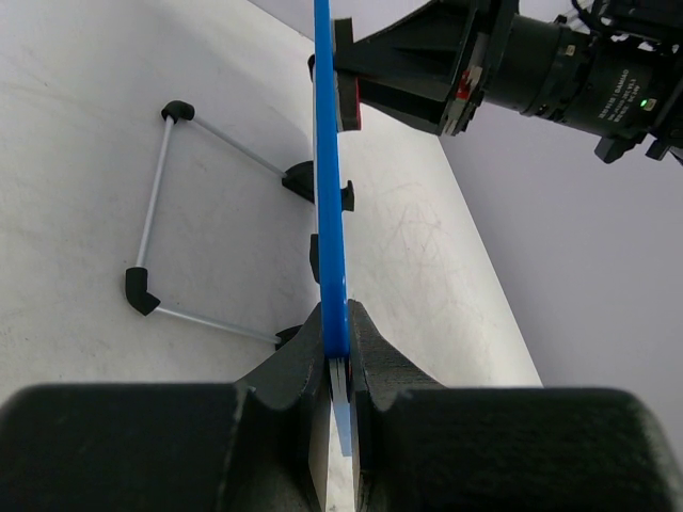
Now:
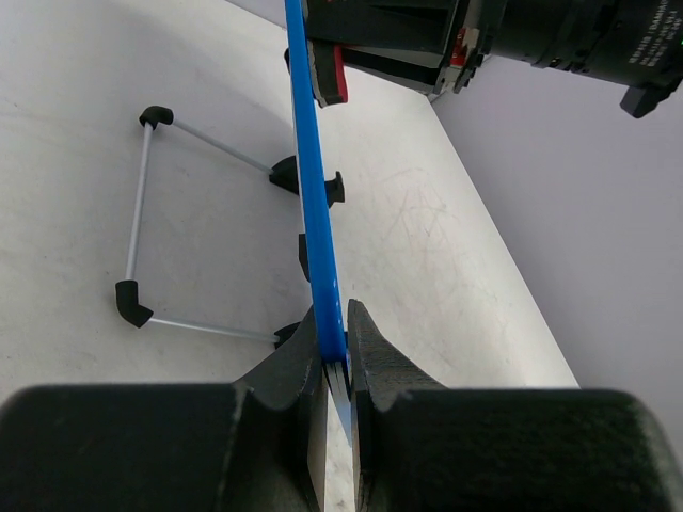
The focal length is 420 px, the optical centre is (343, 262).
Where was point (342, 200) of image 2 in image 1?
[351, 208]
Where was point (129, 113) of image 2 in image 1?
[152, 105]
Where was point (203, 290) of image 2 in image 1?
[214, 286]
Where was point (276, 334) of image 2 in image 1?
[278, 335]
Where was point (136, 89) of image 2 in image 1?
[160, 80]
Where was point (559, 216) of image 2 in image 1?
[546, 242]
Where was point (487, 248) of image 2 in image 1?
[476, 267]
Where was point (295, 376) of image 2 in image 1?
on the gripper
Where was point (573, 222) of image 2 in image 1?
[559, 249]
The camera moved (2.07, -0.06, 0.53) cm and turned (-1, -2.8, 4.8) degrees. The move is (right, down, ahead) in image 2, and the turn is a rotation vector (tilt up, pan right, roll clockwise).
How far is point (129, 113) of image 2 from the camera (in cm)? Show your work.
In image 1: (152, 105)
Lens distortion: small
Corrected for the turn = (152, 105) rotated by (1, 2.8, -4.8) degrees = (163, 116)
Disparity in x = 163 - 129 = 34 px
Pixels from centre = 163 - 343 = -180 px
Depth = (focal length × move right - pixels from centre × move ahead) / disparity = (420 × 2.07 - (-180) × 0.53) / 34 = (869.4 - (-95.4)) / 34 = 964.8 / 34 = 28.4 cm
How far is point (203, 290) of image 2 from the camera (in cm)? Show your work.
In image 1: (214, 286)
Lens distortion: small
Corrected for the turn = (214, 286) rotated by (1, 2.8, -4.8) degrees = (238, 288)
Disparity in x = 238 - 203 = 35 px
Pixels from centre = 238 - 343 = -105 px
Depth = (focal length × move right - pixels from centre × move ahead) / disparity = (420 × 2.07 - (-105) × 0.53) / 35 = (869.4 - (-55.65)) / 35 = 925.05 / 35 = 26.4 cm
